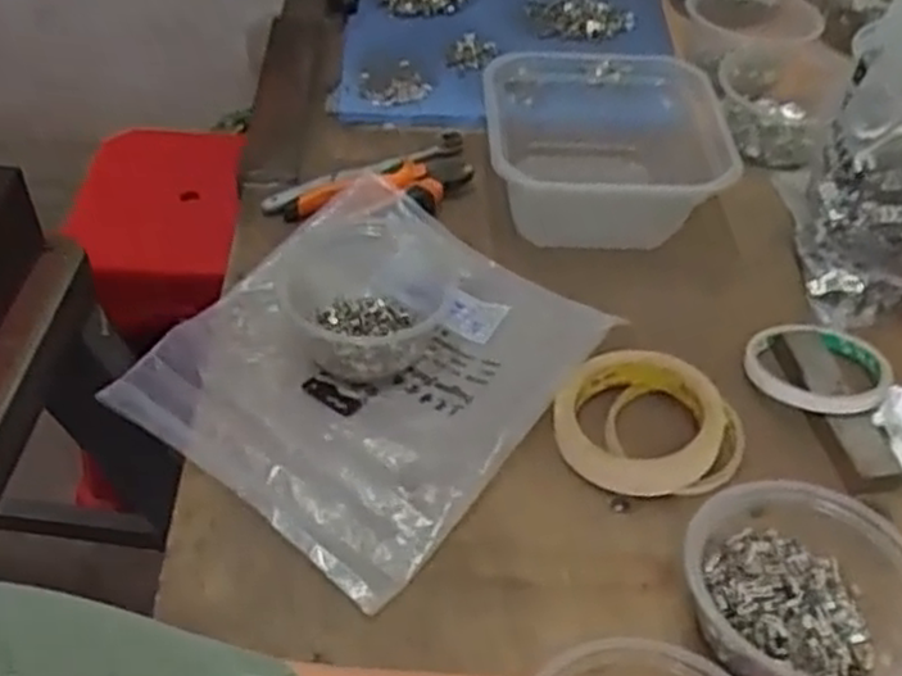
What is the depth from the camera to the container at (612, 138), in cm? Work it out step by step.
Edge pixels: (488, 149), (738, 151)
True size across the view ≈ 19.0 cm
Size in the image = √((738 - 488)² + (151 - 149)²) = 250 px
Focal length ≈ 940 px
Depth = focal length · true size / size in the image = 940 · 19.0 / 250 = 71.4 cm
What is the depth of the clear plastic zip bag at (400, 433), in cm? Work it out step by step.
Edge pixels: (610, 313), (368, 615)
True size across the view ≈ 25.4 cm
Size in the image = √((610 - 368)² + (615 - 313)²) = 387 px
Depth = focal length · true size / size in the image = 940 · 25.4 / 387 = 61.7 cm
